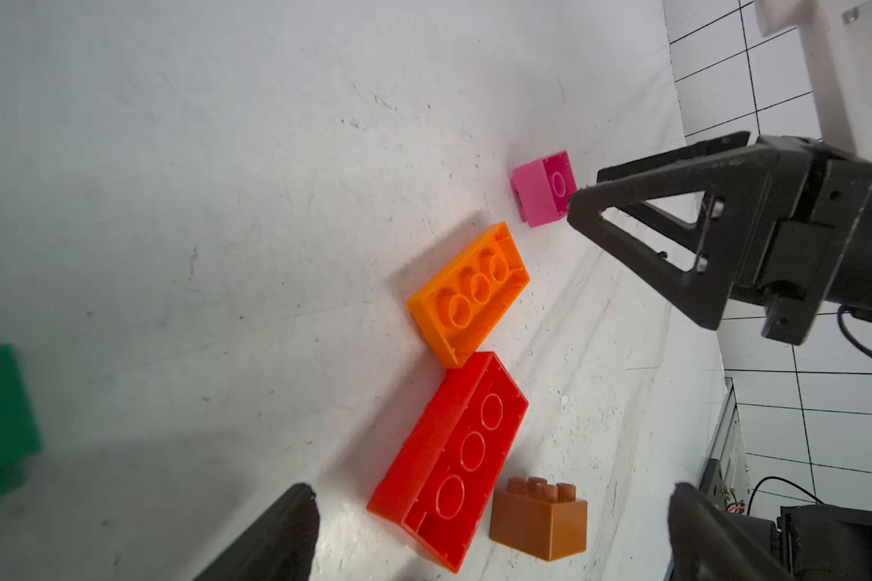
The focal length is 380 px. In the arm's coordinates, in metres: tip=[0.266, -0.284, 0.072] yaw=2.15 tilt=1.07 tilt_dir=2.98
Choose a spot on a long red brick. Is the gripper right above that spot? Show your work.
Long red brick: at (452, 459)
Where the gripper would land: (366, 469)
Offset right in the picture ≈ 0.024 m
Offset up in the picture ≈ 0.001 m
Picture right, in the arm's axes = (cos(yaw), sin(yaw)) = (cos(2.15), sin(2.15)) = (-0.547, 0.837)
Picture up, in the arm's axes = (-sin(yaw), cos(yaw)) = (-0.837, -0.547)
Move = offset right * picture right + offset up * picture up = 0.024 * (-0.547, 0.837) + 0.001 * (-0.837, -0.547) = (-0.014, 0.020) m
Goal = tip + move = (0.266, -0.284) + (-0.014, 0.020) = (0.252, -0.264) m
Distance to move = sqrt((-0.014)^2 + 0.020^2) = 0.024 m
Lined up (within 0.02 m)? 0.024 >= 0.02, so no
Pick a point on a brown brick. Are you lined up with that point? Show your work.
Brown brick: at (539, 519)
Where the gripper would land: (366, 469)
Offset right in the picture ≈ 0.067 m
Offset up in the picture ≈ -0.025 m
Picture right, in the arm's axes = (cos(yaw), sin(yaw)) = (cos(2.15), sin(2.15)) = (-0.547, 0.837)
Picture up, in the arm's axes = (-sin(yaw), cos(yaw)) = (-0.837, -0.547)
Move = offset right * picture right + offset up * picture up = 0.067 * (-0.547, 0.837) + (-0.025) * (-0.837, -0.547) = (-0.016, 0.070) m
Goal = tip + move = (0.266, -0.284) + (-0.016, 0.070) = (0.250, -0.214) m
Distance to move = sqrt((-0.016)^2 + 0.070^2) = 0.072 m
Lined up (within 0.02 m)? 0.072 >= 0.02, so no
